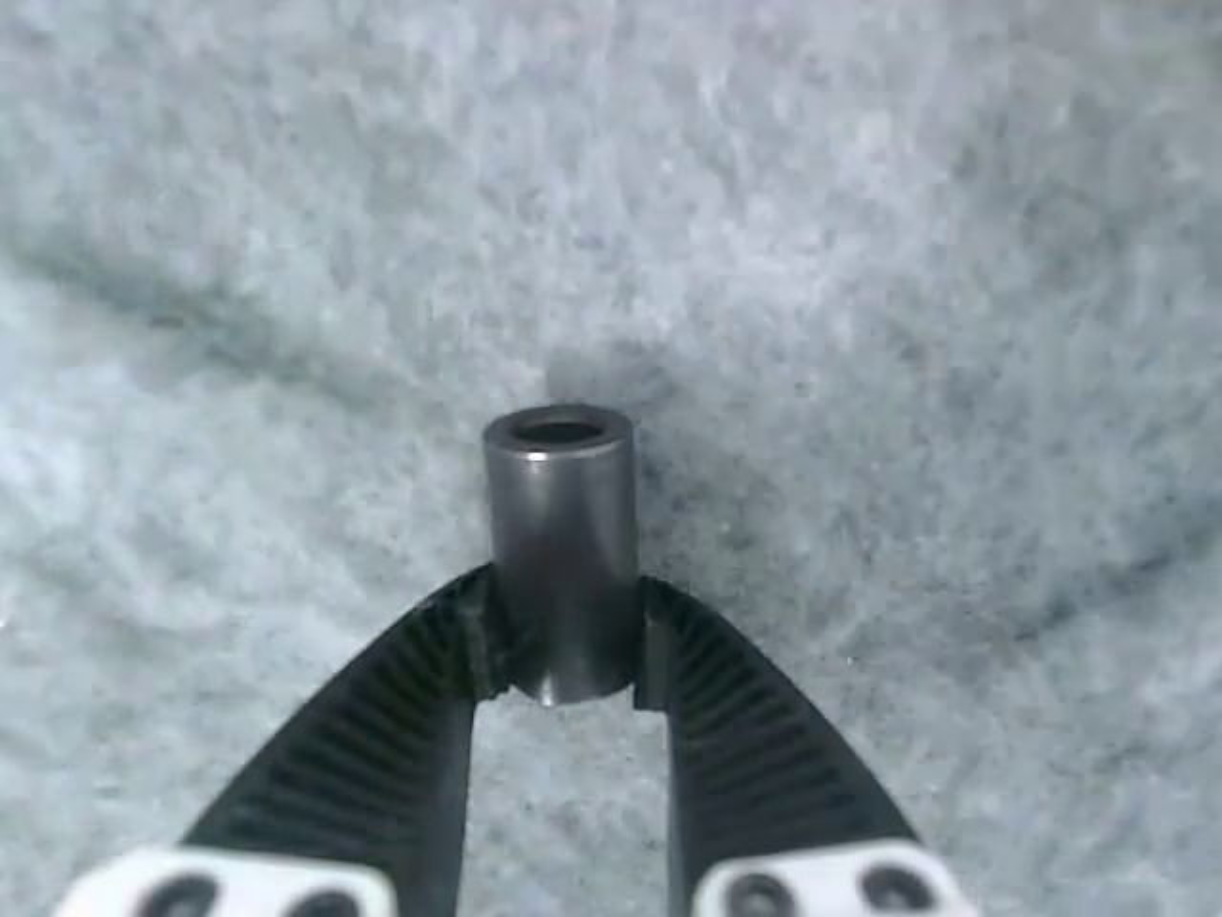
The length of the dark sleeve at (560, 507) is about four centimetres.
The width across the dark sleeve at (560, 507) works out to two centimetres.
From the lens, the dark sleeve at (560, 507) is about ten centimetres away.
